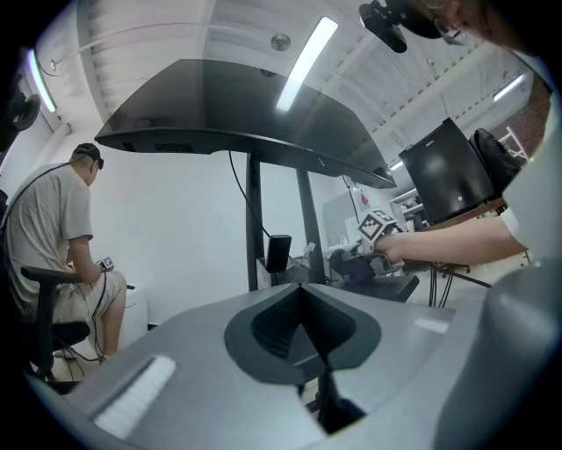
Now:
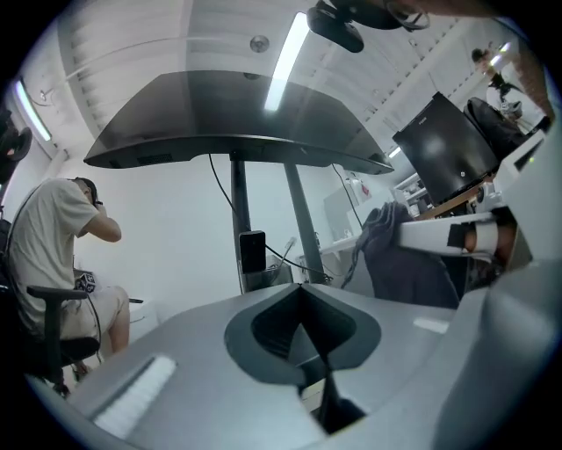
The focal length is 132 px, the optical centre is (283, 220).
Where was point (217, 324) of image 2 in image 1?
on the gripper
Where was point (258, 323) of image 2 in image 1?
on the gripper
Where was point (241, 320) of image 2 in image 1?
on the gripper
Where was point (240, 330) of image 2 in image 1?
on the gripper
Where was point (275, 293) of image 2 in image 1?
on the gripper
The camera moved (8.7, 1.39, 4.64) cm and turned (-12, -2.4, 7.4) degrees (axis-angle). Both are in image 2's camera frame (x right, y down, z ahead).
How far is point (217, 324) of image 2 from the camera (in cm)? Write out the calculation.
In image 1: it moves with the camera, so can't triangulate
Depth by eye ≈ 5.2 cm
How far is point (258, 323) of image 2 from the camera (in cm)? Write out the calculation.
In image 1: it moves with the camera, so can't triangulate
Depth by eye ≈ 5.9 cm
